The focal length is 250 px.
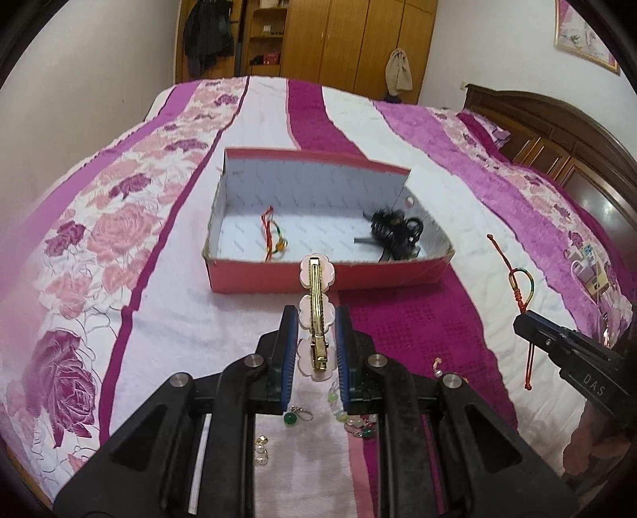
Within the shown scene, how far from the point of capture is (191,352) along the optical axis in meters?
0.174

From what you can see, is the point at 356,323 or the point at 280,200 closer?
the point at 356,323

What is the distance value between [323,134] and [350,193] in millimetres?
426

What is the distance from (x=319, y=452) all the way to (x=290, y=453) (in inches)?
0.85

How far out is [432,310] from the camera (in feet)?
0.816

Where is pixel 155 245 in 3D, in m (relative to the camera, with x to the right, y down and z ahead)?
(-0.194, -0.010, 0.253)

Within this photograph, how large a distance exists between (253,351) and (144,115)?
273.1 cm

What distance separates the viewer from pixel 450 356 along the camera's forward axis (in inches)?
8.05

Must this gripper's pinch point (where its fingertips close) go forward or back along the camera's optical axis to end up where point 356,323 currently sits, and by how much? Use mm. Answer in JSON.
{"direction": "forward", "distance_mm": 93}

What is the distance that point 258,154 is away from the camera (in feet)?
0.946

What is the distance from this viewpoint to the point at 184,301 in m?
0.209

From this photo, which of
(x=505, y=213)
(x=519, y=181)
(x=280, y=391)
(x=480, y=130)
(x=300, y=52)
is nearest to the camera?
(x=280, y=391)

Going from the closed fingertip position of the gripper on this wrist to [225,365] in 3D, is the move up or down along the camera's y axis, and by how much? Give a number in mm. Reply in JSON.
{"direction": "down", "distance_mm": 55}

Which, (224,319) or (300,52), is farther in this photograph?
(300,52)

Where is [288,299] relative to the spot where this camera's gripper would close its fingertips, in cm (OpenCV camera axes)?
(-2.5, 0.9, 10.2)

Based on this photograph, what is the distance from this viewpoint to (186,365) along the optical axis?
16.4cm

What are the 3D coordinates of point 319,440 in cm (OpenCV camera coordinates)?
(0.4, 14.0, 14.4)

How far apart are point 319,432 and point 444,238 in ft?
0.859

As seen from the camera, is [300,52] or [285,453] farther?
[300,52]

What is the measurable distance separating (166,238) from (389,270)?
261mm

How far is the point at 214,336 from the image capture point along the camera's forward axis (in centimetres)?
19.1

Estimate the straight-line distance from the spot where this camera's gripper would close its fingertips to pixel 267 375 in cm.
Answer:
6.0

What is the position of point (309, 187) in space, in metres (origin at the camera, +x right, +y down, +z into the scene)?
(-0.007, -0.094, 0.342)

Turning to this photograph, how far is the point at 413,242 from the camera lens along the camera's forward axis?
0.965 feet

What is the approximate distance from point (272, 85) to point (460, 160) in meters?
0.931

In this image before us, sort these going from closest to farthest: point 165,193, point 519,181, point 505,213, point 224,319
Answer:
point 224,319, point 165,193, point 505,213, point 519,181

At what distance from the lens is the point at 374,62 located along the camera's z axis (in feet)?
6.419
